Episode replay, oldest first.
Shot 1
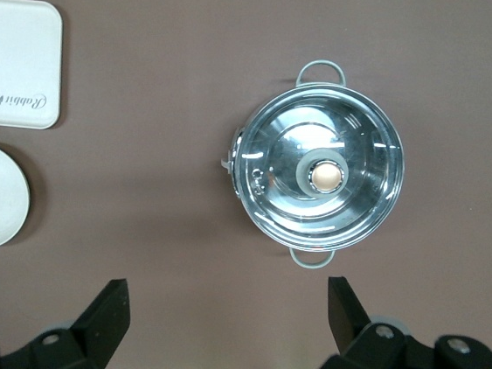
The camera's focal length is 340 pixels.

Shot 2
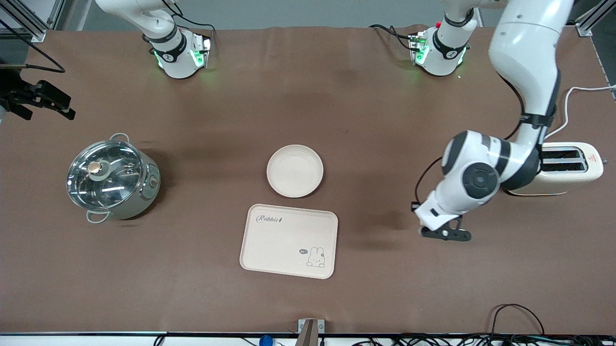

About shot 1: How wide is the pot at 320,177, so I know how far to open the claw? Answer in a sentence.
I'd estimate 24.3 centimetres.

